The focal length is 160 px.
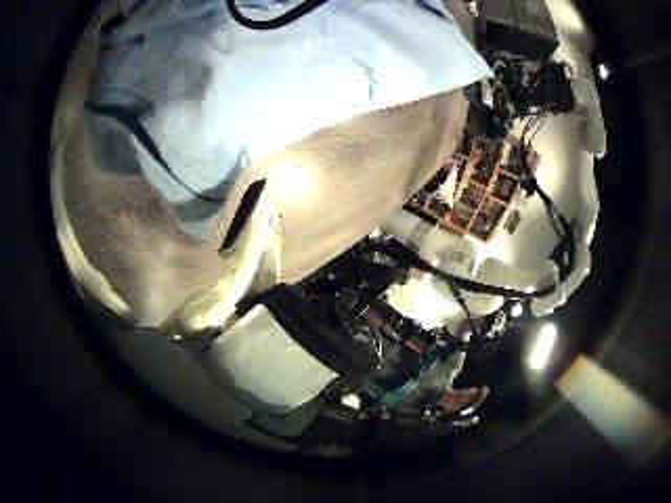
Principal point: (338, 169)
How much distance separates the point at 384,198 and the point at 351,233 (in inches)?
3.40

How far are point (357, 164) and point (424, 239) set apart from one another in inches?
13.74

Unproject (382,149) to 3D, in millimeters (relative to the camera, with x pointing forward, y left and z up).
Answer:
(211, -61, 27)

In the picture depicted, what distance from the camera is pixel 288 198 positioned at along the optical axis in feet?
0.458

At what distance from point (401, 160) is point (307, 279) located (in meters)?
0.386

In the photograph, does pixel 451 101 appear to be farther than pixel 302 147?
Yes

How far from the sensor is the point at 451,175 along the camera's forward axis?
1.450 m

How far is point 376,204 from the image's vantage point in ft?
0.853

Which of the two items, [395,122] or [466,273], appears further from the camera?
[466,273]

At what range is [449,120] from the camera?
16.03 inches

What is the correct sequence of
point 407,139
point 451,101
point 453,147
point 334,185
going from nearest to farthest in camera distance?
point 334,185 < point 407,139 < point 451,101 < point 453,147

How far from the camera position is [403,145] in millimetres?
249

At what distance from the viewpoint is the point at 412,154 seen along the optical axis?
28.6 centimetres

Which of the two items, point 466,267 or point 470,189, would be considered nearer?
point 466,267

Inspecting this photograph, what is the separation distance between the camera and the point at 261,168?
0.371 ft

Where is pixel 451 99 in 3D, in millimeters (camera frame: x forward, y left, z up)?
(369, -327, 202)

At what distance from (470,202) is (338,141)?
8.672 ft

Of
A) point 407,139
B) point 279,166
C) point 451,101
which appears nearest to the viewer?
point 279,166

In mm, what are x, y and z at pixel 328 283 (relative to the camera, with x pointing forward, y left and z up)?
(426, 31, -356)

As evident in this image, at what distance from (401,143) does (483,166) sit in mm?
2372

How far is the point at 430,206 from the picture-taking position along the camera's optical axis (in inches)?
94.76

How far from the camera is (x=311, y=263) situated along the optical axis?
0.665 feet

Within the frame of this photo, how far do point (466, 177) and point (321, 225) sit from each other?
7.916 feet
